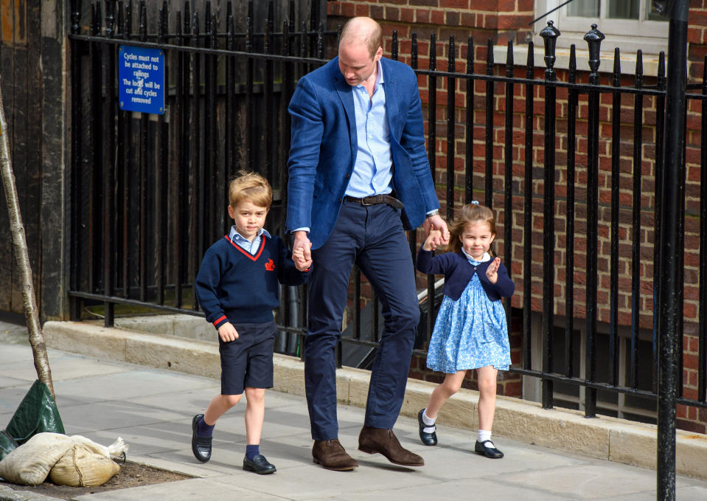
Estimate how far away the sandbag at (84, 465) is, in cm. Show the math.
Endpoints: (51, 469), (120, 469)
Physical size: about 29.1 cm
Size in pixels = 120 - 51 = 69 px
Focal length: about 2490 px
Depth = focal length * physical size / size in pixels = 2490 * 29.1 / 69 = 1050.1 cm
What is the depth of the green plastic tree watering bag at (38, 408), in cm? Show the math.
Endpoints: (37, 379), (51, 432)
Physical size: about 24.3 cm
Size in pixels = sqrt((51 - 37)^2 + (432 - 379)^2) = 55 px
Depth = focal length * physical size / size in pixels = 2490 * 24.3 / 55 = 1100.1 cm
